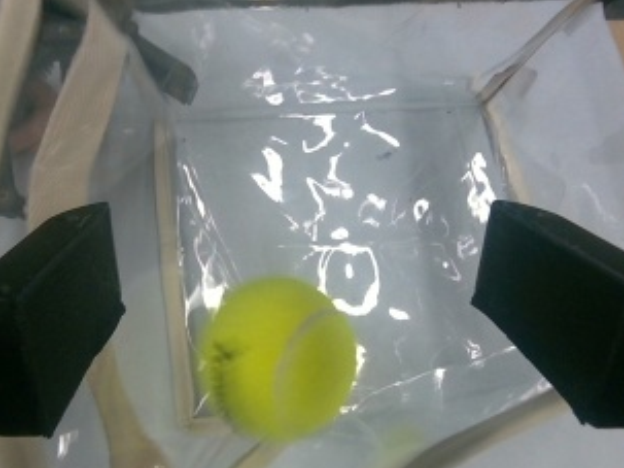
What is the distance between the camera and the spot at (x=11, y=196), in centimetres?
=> 18.6
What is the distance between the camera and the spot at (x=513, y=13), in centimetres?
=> 38.6
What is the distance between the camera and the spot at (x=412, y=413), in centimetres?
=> 27.9
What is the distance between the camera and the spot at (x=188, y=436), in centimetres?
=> 25.5
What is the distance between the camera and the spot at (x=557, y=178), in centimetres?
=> 33.5
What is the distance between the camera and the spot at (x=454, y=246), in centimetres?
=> 31.4
